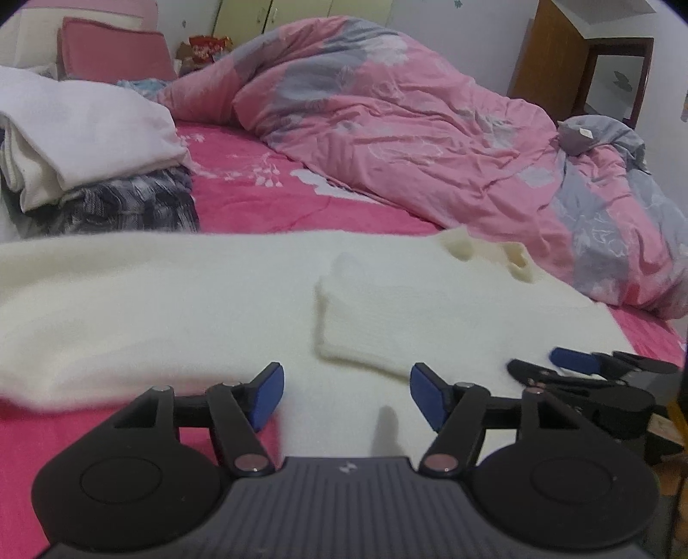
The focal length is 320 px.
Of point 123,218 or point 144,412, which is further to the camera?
point 123,218

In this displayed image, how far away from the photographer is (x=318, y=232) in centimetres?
31.5

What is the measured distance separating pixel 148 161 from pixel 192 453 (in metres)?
0.305

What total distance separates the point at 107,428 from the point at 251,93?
77.7 cm

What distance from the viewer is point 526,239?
0.418 meters

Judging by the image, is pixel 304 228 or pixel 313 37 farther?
pixel 313 37

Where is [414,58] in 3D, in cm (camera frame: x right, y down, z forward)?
(15.7, -54.2, 57.4)

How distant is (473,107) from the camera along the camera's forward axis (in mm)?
610

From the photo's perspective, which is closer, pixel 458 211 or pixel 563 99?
pixel 458 211

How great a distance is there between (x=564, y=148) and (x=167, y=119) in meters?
0.835

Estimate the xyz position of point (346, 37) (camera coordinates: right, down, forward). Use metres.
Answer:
(0.002, -0.594, 0.562)

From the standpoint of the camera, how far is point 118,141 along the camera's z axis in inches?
8.51

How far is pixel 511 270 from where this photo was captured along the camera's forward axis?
0.380 metres

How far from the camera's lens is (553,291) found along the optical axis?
1.212ft

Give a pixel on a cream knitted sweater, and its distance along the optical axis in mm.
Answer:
[172, 301], 190 mm

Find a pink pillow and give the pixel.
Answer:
(112,47)

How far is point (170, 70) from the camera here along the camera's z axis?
0.922 m

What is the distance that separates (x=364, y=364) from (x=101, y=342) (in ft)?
0.535

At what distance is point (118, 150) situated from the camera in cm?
21.1
